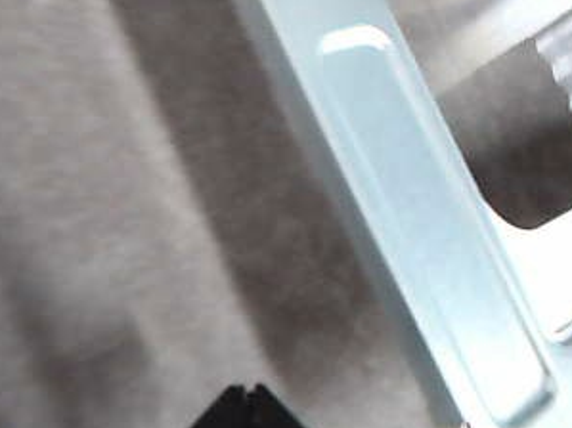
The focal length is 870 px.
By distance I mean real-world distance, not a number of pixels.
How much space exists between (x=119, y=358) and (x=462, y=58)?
0.463 ft

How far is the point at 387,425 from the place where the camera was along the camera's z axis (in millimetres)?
192

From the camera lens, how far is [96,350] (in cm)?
15.7

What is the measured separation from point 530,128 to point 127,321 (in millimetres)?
148

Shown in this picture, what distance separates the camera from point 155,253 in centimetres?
17.1

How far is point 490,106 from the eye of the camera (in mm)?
252

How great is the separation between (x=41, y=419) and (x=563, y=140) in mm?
184

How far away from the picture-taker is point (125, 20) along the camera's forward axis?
0.604 ft

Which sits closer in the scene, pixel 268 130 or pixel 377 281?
pixel 377 281

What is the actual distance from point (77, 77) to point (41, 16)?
14 mm

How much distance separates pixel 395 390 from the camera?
197 mm

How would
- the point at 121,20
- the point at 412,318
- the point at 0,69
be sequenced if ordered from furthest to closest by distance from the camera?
the point at 121,20 → the point at 0,69 → the point at 412,318

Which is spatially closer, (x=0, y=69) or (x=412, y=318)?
(x=412, y=318)

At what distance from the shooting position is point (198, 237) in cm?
17.8

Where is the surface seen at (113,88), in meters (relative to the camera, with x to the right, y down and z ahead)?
(-0.035, -0.026, 0.177)

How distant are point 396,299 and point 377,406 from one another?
58 millimetres

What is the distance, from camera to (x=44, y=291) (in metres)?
0.154

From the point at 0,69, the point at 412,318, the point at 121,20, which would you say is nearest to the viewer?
the point at 412,318

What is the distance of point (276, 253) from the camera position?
18.9cm

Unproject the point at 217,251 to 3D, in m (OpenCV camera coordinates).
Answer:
(-0.014, 0.008, 0.180)

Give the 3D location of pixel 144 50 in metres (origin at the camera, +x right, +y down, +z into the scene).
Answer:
(-0.030, -0.035, 0.185)

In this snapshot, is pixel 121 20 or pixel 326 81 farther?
pixel 121 20
